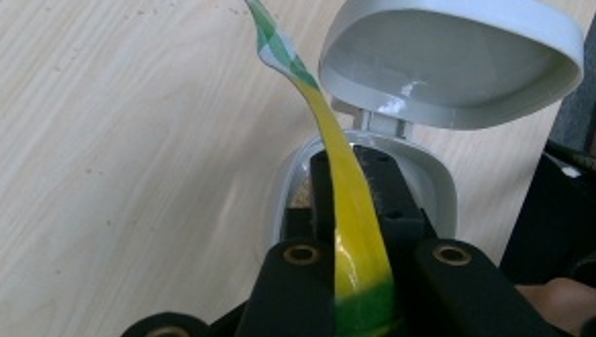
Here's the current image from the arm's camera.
the small grey container at pixel (433,186) further from lens than point (131,311)
Answer in JSON. Answer: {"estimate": false}
Please identify which of point (201,284) and point (456,282) is nearest the camera. Answer in JSON. Answer: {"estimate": "point (456,282)"}
How far is point (217,293) away from the small grey container at pixel (433,186)? In centimetres, please. Answer in JSON. Answer: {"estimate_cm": 14.3}
Looking at this photo, would you say point (62,172) is nearer to the camera than point (443,211)? Answer in JSON. Answer: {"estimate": false}
Please report the distance between the lens and point (235,264). In centimetres, please. Answer in JSON. Answer: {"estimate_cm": 26.5}
